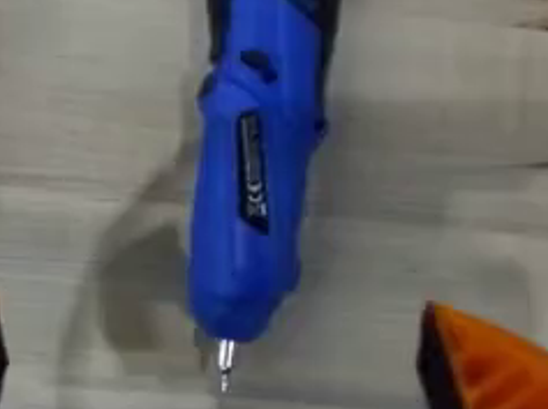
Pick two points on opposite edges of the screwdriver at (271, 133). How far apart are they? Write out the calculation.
Physical span ≈ 4.9 cm
Endpoints: (201, 127), (319, 137)
Apparent span = √((319 - 201)² + (137 - 127)²) = 118 px
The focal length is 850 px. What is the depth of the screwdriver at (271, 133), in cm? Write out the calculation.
Depth = focal length · physical span / apparent span = 850 · 4.9 / 118 = 35.3 cm
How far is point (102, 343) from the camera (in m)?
0.393
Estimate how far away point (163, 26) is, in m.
0.375
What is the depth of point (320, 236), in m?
0.387
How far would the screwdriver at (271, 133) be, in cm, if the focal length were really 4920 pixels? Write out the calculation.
Depth = focal length · physical span / apparent span = 4920 · 4.9 / 118 = 204.3 cm
